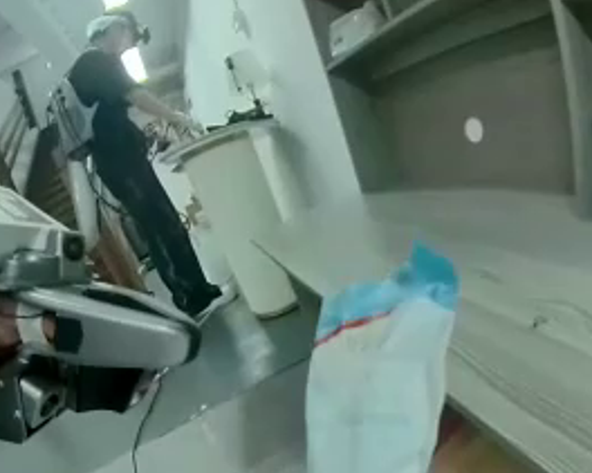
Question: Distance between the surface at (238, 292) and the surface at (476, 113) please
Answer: About 5.1 feet.

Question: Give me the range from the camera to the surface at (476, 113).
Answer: 2.0 feet.

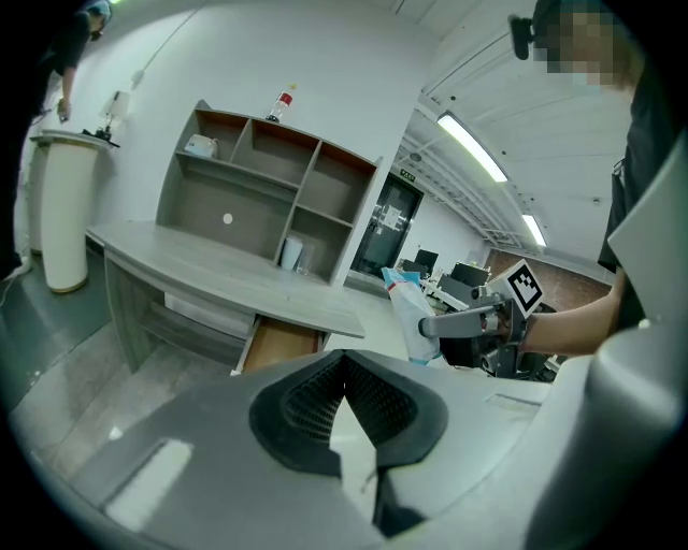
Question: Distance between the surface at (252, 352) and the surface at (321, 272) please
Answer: About 1.6 feet.

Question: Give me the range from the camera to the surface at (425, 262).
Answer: 10.5 feet.

